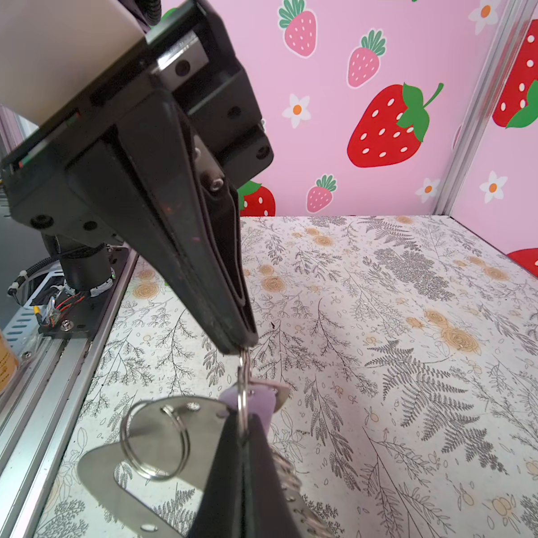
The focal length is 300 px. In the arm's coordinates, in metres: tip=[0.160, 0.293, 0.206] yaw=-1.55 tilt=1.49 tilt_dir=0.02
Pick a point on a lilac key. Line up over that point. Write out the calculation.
Lilac key: pixel (262, 395)
Going straight down, the gripper lands: below the picture
Gap right in the picture ≈ 0.007 m
Gap up in the picture ≈ 0.009 m
Picture right, in the arm's axes = (cos(yaw), sin(yaw)) = (cos(-1.55), sin(-1.55)) = (0.021, -1.000)
Picture up, in the arm's axes = (-sin(yaw), cos(yaw)) = (1.000, 0.021)
Move = gap right · picture right + gap up · picture up = 0.007 · (0.021, -1.000) + 0.009 · (1.000, 0.021) = (0.009, -0.007) m
Target = tip + move = (0.160, 0.293) + (0.009, -0.007) = (0.169, 0.286) m
Length of the move = √(0.009² + (-0.007)²) = 0.011 m
Lined up before moving (within 0.02 m)? 0.011 < 0.02, so yes
